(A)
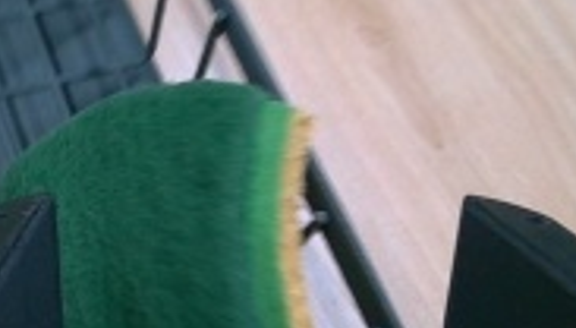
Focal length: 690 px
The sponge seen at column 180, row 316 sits 4.7 in from the camera.
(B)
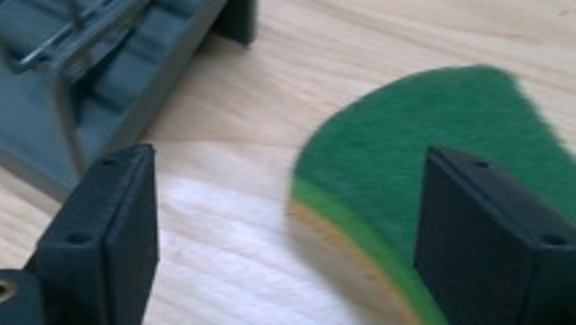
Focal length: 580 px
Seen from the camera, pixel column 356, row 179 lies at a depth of 6.1 in.
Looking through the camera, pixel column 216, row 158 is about 7.5 in away.
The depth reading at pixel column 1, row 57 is 6.6 in.
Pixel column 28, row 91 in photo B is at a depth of 6.6 in.
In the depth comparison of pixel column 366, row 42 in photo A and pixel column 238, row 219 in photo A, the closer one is pixel column 238, row 219 in photo A.
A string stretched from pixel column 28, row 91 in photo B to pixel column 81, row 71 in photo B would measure 0.7 in.
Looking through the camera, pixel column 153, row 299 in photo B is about 6.3 in away.
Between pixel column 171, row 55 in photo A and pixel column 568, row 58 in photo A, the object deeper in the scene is pixel column 568, row 58 in photo A.
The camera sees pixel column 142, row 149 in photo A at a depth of 5.3 in.
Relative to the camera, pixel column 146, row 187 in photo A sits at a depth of 5.1 in.
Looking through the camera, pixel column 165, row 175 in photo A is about 5.1 in away.
